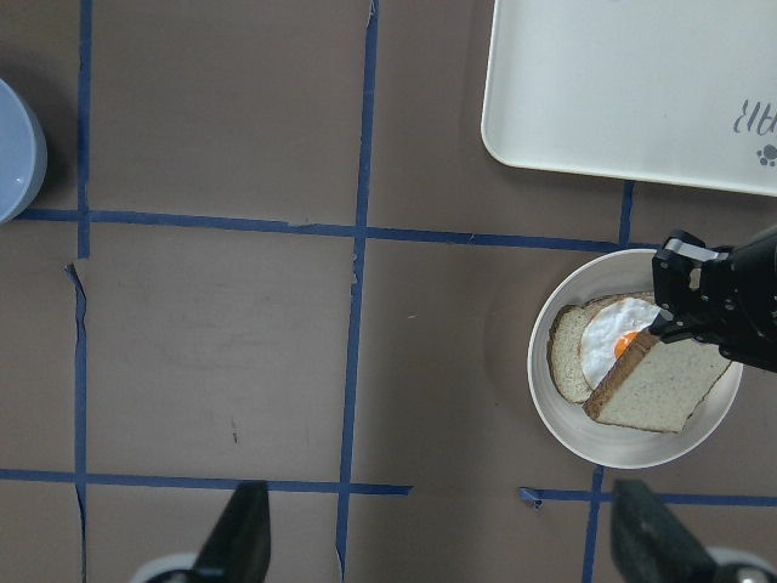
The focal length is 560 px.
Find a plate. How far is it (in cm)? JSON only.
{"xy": [622, 272], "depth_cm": 50.7}
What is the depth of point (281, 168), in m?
0.493
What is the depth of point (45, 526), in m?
0.514
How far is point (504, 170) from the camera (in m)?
0.503
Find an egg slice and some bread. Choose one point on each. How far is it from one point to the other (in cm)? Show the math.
Egg slice: pixel (616, 324), depth ≈ 49.6 cm
Bread: pixel (659, 381), depth ≈ 45.6 cm
Difference in the image plane ≈ 4.8 cm
Depth difference = 49.6 - 45.6 = 4.0 cm
Straight-line distance = √(difference in the image plane² + depth difference²) = √(4.8² + 4.0²) = 6.2 cm
